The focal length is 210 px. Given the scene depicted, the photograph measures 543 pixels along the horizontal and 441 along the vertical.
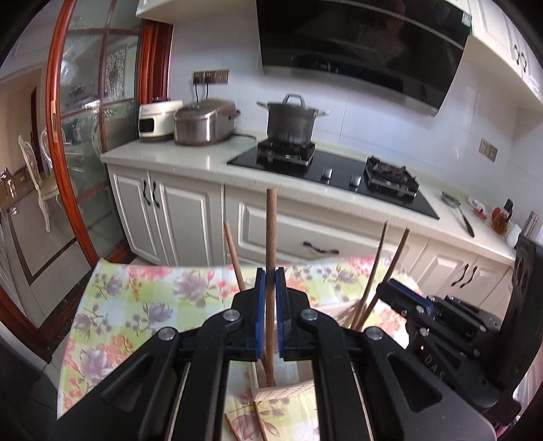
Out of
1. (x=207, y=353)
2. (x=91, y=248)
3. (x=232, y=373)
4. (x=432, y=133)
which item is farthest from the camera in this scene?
(x=91, y=248)

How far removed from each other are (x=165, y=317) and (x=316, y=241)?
537 mm

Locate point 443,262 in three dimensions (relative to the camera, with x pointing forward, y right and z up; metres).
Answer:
(0.588, 0.659, -0.149)

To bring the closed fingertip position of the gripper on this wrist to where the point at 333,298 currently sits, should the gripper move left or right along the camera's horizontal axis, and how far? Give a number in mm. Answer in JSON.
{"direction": "right", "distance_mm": 133}

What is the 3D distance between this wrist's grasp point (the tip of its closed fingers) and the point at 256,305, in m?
0.045

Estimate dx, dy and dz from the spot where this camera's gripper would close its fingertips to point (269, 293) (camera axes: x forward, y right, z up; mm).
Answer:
(-6, 0, -8)

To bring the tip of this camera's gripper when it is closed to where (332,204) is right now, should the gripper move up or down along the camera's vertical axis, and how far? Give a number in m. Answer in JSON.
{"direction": "up", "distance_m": 0.091}

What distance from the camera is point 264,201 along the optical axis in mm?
692

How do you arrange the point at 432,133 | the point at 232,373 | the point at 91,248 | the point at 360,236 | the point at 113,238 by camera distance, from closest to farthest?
1. the point at 232,373
2. the point at 360,236
3. the point at 432,133
4. the point at 91,248
5. the point at 113,238

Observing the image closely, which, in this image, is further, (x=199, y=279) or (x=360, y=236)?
(x=360, y=236)

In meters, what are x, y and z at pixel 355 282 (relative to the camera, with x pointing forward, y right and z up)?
(0.448, 0.199, -0.139)

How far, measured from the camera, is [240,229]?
2.586ft

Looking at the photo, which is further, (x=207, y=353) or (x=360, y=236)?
(x=360, y=236)

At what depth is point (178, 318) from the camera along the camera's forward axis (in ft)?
1.072

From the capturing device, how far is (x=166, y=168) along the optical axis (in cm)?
71.6

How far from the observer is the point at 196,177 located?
692 millimetres

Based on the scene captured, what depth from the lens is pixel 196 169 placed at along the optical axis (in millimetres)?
676

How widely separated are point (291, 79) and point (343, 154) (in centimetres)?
49.2

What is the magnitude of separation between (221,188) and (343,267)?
18.80 inches

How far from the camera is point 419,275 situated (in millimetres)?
652

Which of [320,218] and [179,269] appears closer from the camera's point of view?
[179,269]

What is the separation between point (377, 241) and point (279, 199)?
14.26 inches

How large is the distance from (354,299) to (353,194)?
34.3 cm

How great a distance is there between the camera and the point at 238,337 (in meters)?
0.070

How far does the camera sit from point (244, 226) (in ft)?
2.548

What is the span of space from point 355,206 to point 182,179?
62.4cm

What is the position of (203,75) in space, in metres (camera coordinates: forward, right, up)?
(1.006, -0.413, 0.913)
